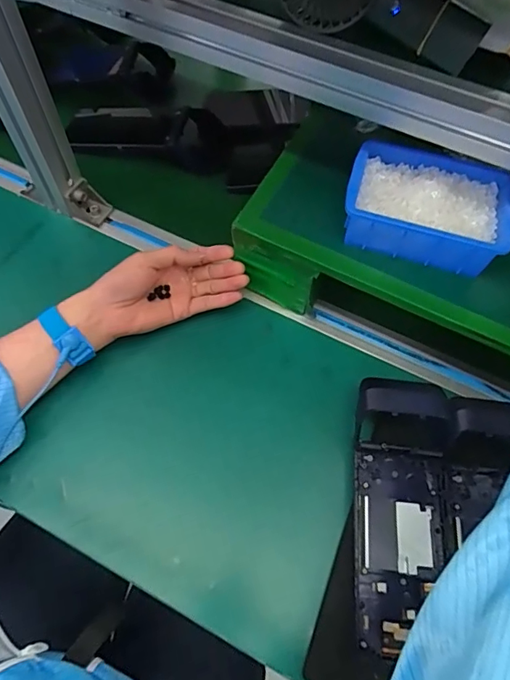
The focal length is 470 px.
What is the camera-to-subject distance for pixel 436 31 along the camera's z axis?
378mm

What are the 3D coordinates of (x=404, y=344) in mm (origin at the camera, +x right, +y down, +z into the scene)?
(165, 3, 525)

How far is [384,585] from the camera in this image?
0.410m

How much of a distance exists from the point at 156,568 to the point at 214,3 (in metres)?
0.552

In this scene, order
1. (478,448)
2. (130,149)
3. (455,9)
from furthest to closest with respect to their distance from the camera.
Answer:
(130,149), (478,448), (455,9)

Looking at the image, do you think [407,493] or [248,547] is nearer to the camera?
[407,493]

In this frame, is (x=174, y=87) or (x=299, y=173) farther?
(x=174, y=87)

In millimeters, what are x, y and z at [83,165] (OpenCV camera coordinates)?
(-232, -237, 624)

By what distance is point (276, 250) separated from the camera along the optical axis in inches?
17.96

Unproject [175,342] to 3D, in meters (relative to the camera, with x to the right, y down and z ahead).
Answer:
(-0.085, 0.001, 0.501)

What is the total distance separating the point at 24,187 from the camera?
0.582 m

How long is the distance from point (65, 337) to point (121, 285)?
0.073 meters

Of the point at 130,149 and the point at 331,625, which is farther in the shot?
the point at 130,149

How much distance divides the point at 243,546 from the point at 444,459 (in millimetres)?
218

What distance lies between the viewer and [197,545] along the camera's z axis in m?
0.492

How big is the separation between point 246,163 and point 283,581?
0.487 m

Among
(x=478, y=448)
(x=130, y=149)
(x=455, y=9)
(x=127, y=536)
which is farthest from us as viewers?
(x=130, y=149)

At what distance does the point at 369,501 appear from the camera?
44.0cm

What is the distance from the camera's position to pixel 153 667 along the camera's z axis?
0.517m

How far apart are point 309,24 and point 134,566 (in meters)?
0.538

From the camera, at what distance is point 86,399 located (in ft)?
1.547

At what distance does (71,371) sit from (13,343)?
60mm

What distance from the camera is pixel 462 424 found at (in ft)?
1.409
